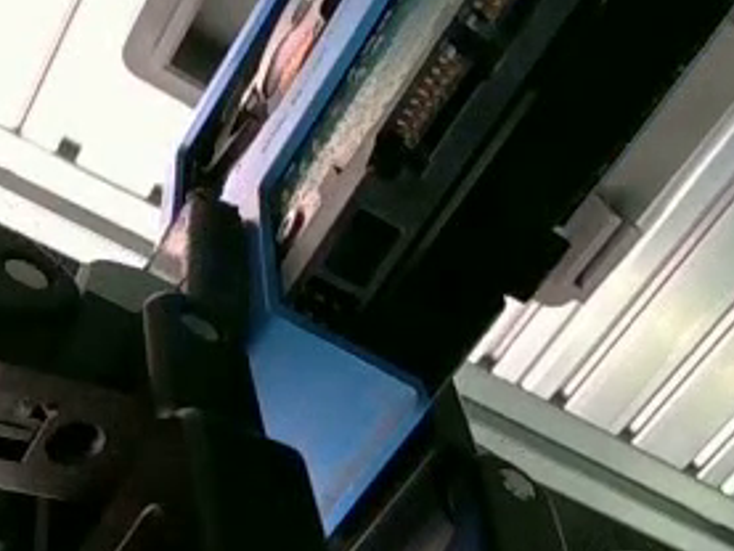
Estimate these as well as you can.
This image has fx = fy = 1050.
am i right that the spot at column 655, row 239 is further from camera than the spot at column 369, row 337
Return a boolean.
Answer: True
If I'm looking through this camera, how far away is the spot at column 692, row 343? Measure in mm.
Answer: 473 millimeters
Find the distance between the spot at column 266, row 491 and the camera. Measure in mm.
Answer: 90 millimeters
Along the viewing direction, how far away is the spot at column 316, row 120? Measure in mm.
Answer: 157 millimeters
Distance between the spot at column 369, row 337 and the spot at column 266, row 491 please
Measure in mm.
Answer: 48 millimeters
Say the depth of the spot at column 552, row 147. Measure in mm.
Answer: 129 millimeters
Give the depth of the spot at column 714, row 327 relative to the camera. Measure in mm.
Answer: 471 millimeters
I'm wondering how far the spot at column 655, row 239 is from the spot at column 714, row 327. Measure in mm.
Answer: 53 millimeters
